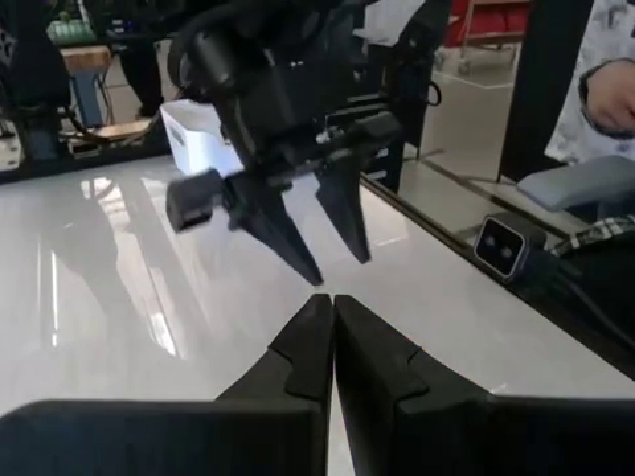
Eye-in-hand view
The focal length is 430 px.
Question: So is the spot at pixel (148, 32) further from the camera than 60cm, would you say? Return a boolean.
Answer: false

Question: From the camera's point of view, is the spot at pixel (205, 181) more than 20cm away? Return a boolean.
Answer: true

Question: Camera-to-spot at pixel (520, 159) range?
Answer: The camera is 226.5cm from the spot at pixel (520, 159).

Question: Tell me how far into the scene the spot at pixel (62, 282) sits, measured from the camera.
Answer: The spot at pixel (62, 282) sits about 37.2cm away.

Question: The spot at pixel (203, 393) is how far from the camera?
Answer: Roughly 27.9cm from the viewpoint.

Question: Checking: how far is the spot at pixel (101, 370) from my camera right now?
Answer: Roughly 29.1cm from the viewpoint.

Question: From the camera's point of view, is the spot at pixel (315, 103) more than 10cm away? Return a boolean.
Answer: true

